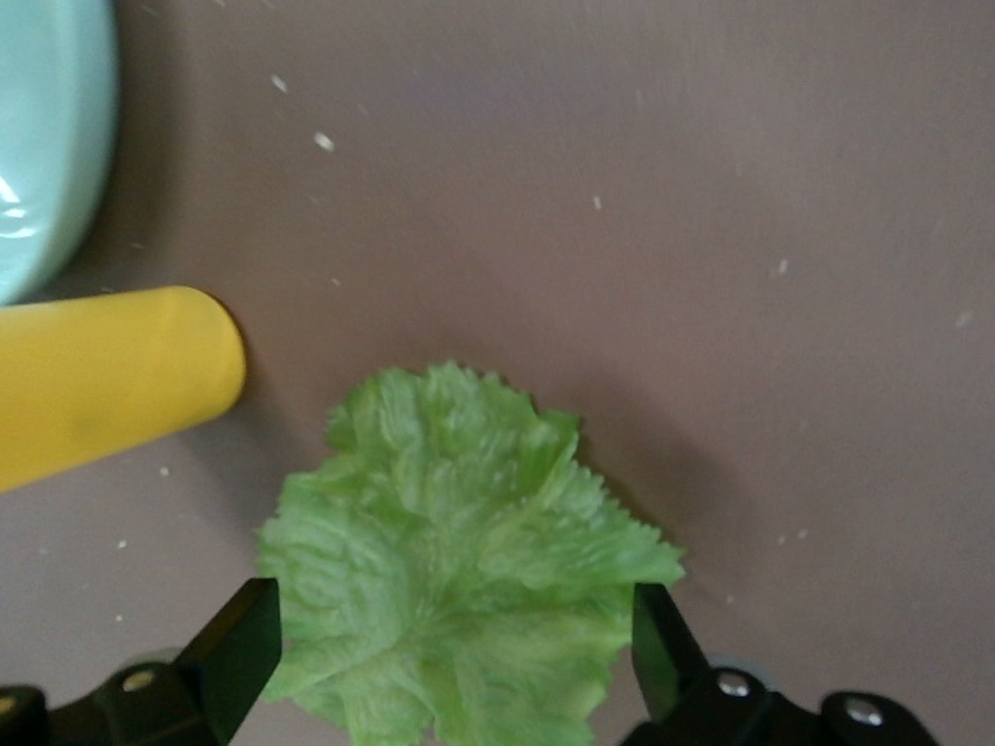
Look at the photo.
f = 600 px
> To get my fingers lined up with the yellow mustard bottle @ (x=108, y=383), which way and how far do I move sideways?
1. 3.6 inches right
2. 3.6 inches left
2. 3.6 inches left
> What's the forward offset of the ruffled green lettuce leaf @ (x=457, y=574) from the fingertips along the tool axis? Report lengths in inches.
0.3 inches
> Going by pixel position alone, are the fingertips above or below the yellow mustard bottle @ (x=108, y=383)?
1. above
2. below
2. below
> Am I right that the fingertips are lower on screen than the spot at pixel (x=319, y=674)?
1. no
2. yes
1. no
